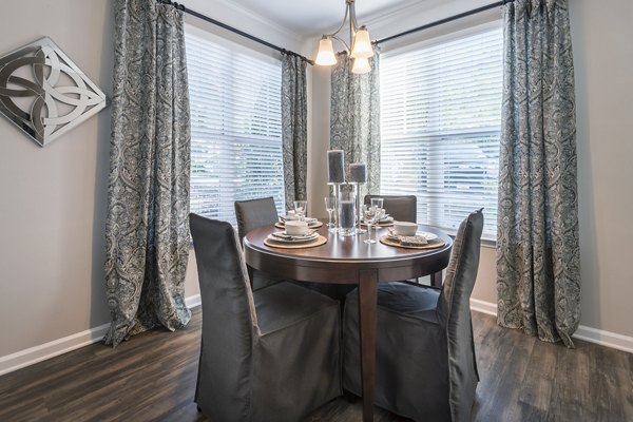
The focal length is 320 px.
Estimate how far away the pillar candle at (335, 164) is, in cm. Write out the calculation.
Edge pixels: (335, 149), (337, 183)
Actual size ~ 20.3 cm
Apparent size = sqrt((337 - 335)**2 + (183 - 149)**2) = 34 px
Depth = focal length * actual size / apparent size = 320 * 20.3 / 34 = 191.1 cm
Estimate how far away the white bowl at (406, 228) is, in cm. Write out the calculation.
Edge pixels: (393, 228), (417, 229)
Actual size ~ 13.3 cm
Apparent size = sqrt((417 - 393)**2 + (229 - 228)**2) = 24 px
Depth = focal length * actual size / apparent size = 320 * 13.3 / 24 = 177.3 cm
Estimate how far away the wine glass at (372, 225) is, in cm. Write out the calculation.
Edge pixels: (374, 206), (374, 243)
Actual size ~ 21.4 cm
Apparent size = 243 - 206 = 37 px
Depth = focal length * actual size / apparent size = 320 * 21.4 / 37 = 185.1 cm
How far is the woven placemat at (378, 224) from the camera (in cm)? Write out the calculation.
Edge pixels: (360, 225), (393, 224)
Actual size ~ 23.3 cm
Apparent size = sqrt((393 - 360)**2 + (225 - 224)**2) = 33 px
Depth = focal length * actual size / apparent size = 320 * 23.3 / 33 = 225.9 cm
